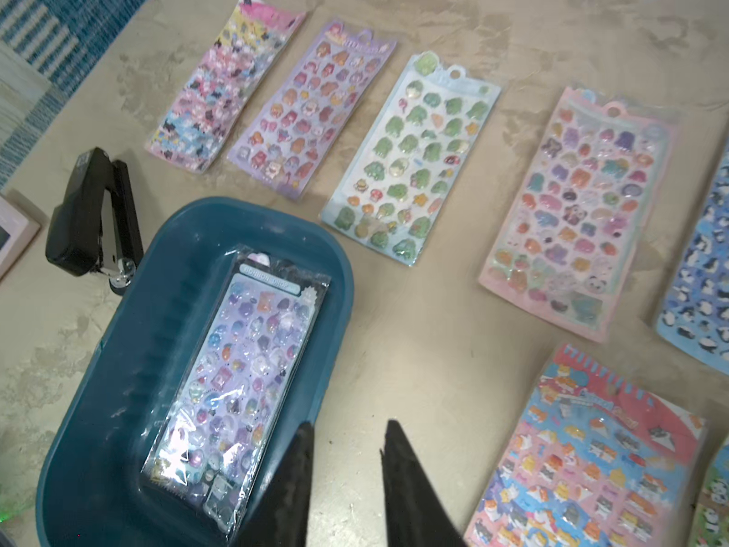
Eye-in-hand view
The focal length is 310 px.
If you stretched a string from point (x=192, y=499) straight to point (x=597, y=301), how long would it be? No need to be exact. Reply in plain English.
Answer:
About 351 mm apart.
From where the camera stands, is point (x=522, y=378) or point (x=419, y=118) closer? Reply in plain English.
Answer:
Point (x=522, y=378), I think.
Camera distance of point (x=356, y=406)? No need to be exact. Reply in plain English.
Answer:
I'd say 246 mm.
How far back from the lens is point (x=597, y=301)? No need to be exact. Reply in plain English.
Answer:
Maybe 248 mm.
Length of the straight line joining point (x=356, y=406) and point (x=522, y=378)? No need to be exact. Reply in plain English.
Answer:
Somewhere around 128 mm.
